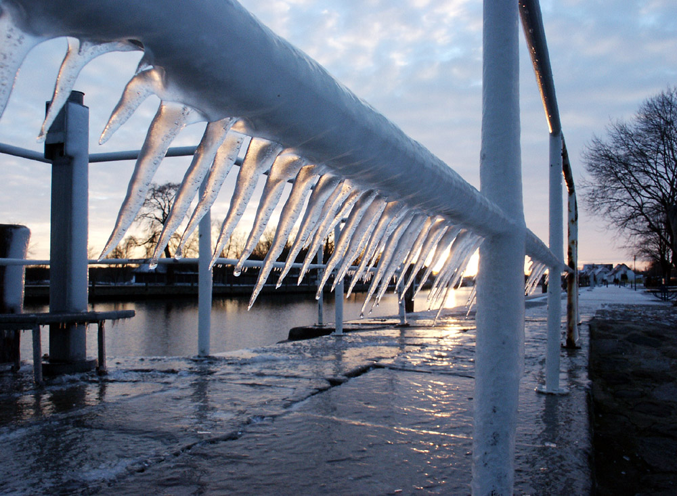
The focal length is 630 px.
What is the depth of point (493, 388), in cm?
137.9
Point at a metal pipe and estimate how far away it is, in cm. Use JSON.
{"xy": [554, 271], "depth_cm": 233.4}
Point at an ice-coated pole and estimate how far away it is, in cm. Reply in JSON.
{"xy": [204, 283], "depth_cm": 299.3}
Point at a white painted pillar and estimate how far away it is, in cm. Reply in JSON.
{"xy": [69, 231], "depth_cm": 273.8}
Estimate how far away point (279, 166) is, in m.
1.09
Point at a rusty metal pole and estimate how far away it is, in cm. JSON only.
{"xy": [570, 250], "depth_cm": 371.9}
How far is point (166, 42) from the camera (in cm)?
96.1
